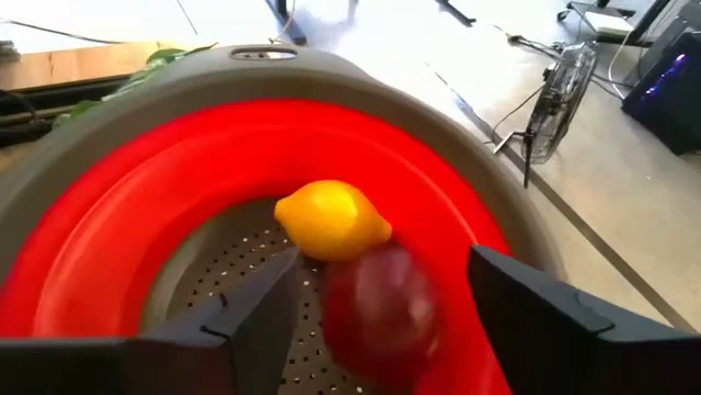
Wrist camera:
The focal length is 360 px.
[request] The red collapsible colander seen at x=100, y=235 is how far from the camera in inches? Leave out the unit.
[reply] 5.6
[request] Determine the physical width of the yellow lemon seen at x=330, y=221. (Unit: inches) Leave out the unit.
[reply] 1.7
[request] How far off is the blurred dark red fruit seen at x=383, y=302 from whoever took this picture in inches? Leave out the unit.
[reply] 6.4
